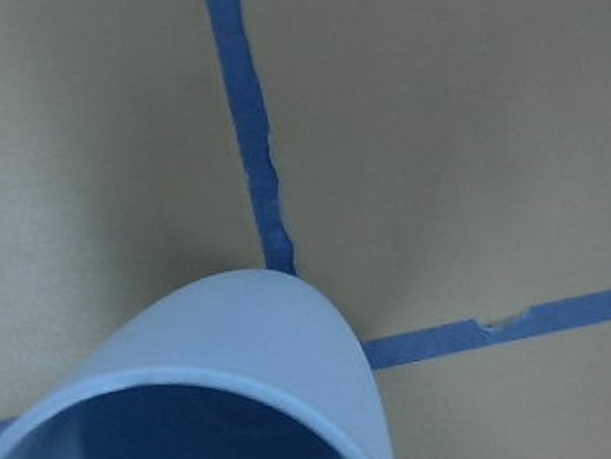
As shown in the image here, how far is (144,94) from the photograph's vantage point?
0.765 ft

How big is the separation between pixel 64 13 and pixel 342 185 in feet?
0.298

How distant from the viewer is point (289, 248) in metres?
0.243

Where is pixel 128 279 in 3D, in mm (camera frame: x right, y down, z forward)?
(-52, 15, 245)

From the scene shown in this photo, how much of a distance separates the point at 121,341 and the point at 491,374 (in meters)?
0.126

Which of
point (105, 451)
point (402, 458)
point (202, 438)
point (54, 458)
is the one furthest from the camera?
point (402, 458)

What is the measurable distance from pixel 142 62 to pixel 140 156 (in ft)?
0.087

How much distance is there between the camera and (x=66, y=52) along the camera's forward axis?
0.757 ft

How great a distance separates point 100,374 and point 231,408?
0.104m

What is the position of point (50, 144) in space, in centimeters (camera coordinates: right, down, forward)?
(-7.3, -2.4, 23.6)

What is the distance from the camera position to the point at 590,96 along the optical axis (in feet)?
0.769

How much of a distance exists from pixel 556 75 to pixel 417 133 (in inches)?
1.70

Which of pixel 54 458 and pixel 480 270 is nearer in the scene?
pixel 54 458

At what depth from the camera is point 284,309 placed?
0.649 feet

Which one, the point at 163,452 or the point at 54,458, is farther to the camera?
the point at 163,452

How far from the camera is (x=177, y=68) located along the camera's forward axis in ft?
0.760

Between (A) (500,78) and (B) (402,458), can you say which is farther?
(B) (402,458)

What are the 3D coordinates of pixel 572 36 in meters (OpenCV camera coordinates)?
(0.076, -0.055, 0.231)

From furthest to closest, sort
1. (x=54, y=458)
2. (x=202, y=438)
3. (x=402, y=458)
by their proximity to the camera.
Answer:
1. (x=402, y=458)
2. (x=202, y=438)
3. (x=54, y=458)

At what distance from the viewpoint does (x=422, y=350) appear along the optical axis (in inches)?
9.85

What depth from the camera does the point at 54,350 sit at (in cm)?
24.9

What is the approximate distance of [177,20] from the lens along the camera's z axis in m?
0.229

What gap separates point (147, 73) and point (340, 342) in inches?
3.67
